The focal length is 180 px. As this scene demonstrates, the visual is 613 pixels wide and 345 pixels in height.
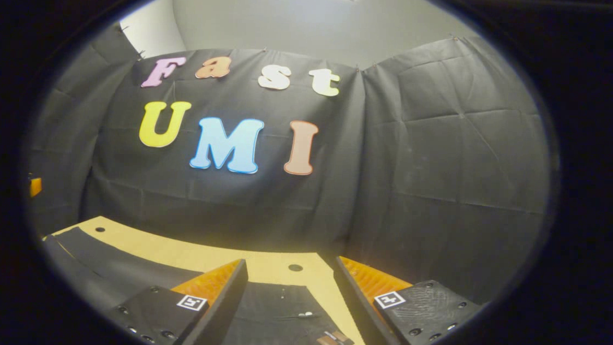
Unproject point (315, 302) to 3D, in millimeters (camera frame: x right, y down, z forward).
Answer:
(37, 406, 353)

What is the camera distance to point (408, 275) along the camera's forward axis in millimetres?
499

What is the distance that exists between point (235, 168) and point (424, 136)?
0.927m

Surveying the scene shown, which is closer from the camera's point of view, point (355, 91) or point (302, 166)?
point (302, 166)

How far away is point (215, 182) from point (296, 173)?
0.424 meters

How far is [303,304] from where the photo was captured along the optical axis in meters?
0.335

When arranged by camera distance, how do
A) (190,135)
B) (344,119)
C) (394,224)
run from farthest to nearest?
(344,119)
(190,135)
(394,224)

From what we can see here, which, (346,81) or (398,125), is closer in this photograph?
(398,125)

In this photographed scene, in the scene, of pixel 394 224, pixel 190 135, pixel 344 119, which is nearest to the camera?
pixel 394 224

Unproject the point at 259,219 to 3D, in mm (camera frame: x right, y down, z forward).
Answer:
(-239, 275, 837)

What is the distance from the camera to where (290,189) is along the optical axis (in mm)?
905

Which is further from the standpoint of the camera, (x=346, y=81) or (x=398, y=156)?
(x=346, y=81)

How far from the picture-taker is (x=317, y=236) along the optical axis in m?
0.911

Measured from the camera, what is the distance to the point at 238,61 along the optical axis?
37.10 inches

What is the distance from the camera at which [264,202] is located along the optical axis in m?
0.858

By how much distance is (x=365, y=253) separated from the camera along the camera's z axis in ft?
2.439

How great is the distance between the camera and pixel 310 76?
105.2 cm

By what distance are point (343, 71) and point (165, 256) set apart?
166.3 cm

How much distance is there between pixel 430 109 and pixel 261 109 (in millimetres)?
900

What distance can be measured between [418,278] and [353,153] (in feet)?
2.633

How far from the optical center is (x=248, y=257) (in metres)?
0.598

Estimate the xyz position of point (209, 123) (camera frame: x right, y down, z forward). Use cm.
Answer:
(-53.4, -32.2, 82.5)

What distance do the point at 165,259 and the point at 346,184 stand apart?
950mm
